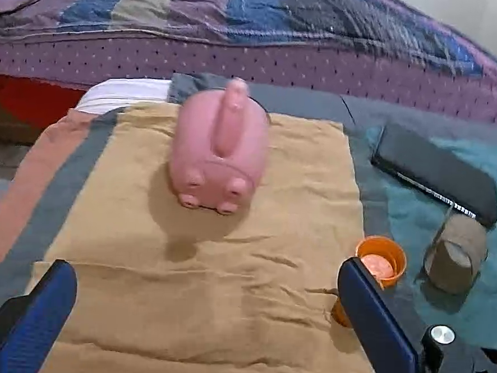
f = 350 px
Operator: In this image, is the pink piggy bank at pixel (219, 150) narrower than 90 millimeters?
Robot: Yes.
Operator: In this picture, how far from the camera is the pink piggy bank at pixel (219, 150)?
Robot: Approximately 228 millimeters.
